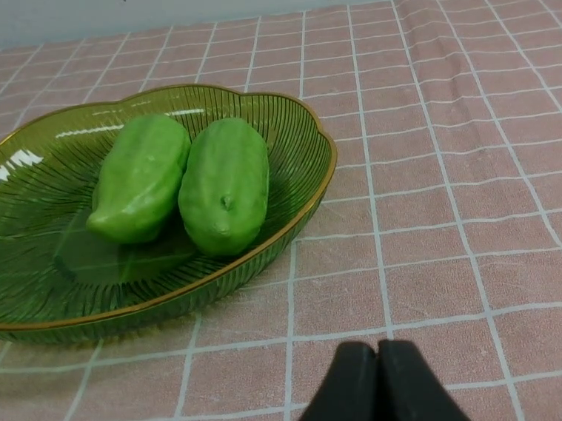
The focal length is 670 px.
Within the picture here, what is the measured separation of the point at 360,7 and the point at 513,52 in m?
0.204

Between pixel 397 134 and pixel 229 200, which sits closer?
pixel 229 200

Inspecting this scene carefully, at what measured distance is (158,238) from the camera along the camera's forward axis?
417mm

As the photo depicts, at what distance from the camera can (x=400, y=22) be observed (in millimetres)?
652

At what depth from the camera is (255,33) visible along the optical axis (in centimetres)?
69.4

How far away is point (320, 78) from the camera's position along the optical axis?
0.578 m

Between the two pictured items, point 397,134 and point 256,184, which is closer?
point 256,184

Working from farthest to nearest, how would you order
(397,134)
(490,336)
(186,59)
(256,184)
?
(186,59), (397,134), (256,184), (490,336)

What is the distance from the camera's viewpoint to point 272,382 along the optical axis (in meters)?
0.310

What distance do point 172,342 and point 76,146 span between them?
199 mm

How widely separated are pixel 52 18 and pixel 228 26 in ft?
0.650

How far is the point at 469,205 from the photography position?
1.292 feet

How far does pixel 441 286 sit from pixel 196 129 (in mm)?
226

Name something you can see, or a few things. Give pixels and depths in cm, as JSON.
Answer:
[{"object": "fold ridge", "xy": [429, 49], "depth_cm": 59.0}]

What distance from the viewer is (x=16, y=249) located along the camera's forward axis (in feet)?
1.405

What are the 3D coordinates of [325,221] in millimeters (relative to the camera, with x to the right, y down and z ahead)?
(27, 7, 407)

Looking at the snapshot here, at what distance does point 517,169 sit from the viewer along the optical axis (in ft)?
1.366

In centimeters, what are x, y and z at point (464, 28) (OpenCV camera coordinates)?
(17.1, -17.1, 61.6)
